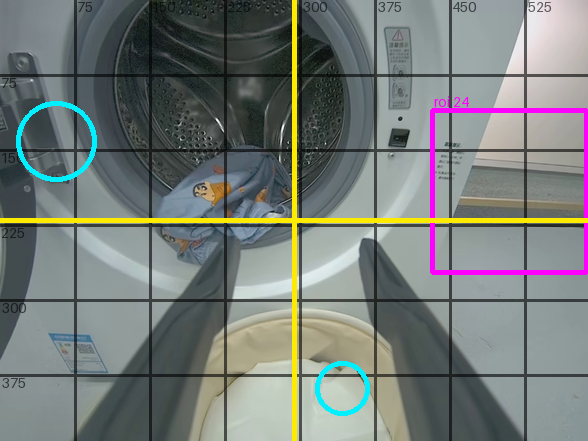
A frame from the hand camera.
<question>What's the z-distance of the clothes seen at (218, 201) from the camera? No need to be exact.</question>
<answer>about 38 centimeters</answer>
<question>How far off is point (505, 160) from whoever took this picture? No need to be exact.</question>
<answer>about 137 centimeters</answer>
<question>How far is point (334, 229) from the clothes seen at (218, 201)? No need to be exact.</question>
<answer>about 16 centimeters</answer>
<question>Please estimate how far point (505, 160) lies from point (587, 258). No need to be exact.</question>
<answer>about 57 centimeters</answer>
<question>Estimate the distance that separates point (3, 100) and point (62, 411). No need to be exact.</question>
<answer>about 54 centimeters</answer>
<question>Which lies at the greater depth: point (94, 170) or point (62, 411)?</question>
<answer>point (62, 411)</answer>
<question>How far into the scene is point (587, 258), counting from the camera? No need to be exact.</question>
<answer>about 98 centimeters</answer>
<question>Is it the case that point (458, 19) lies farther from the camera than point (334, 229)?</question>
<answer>no</answer>
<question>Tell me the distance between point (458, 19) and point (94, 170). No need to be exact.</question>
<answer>about 43 centimeters</answer>
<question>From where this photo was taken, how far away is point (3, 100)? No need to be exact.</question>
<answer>about 28 centimeters</answer>
